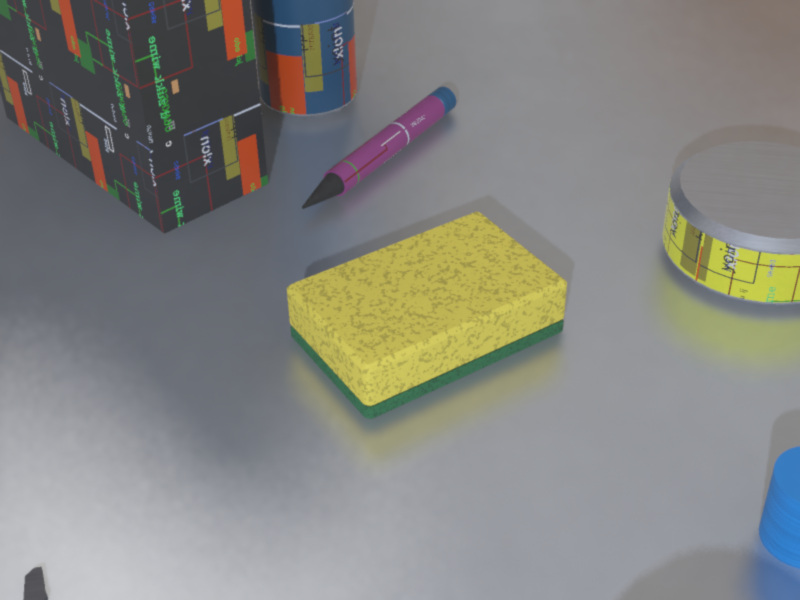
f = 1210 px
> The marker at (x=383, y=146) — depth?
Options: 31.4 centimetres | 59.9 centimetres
59.9 centimetres
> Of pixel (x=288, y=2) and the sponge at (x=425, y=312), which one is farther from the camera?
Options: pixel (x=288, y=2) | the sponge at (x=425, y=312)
pixel (x=288, y=2)
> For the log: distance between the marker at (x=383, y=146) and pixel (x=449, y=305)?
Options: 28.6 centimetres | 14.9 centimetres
14.9 centimetres
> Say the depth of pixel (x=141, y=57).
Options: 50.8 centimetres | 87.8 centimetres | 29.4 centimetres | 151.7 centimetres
50.8 centimetres
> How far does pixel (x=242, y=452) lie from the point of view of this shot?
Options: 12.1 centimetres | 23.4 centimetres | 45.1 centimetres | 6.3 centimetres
45.1 centimetres
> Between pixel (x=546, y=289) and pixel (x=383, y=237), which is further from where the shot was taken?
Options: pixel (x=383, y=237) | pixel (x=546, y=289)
pixel (x=383, y=237)
